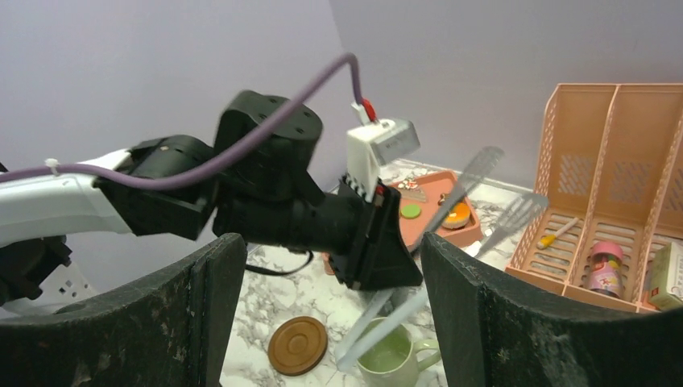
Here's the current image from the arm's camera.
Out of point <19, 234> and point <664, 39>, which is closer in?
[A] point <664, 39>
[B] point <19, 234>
[B] point <19, 234>

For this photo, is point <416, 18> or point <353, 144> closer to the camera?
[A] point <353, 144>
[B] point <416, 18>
[A] point <353, 144>

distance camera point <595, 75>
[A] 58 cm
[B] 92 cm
[A] 58 cm

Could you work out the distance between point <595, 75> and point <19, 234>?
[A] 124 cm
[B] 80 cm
[B] 80 cm

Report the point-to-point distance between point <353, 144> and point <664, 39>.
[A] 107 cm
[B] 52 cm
[B] 52 cm

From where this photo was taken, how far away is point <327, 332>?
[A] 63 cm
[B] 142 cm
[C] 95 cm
[A] 63 cm

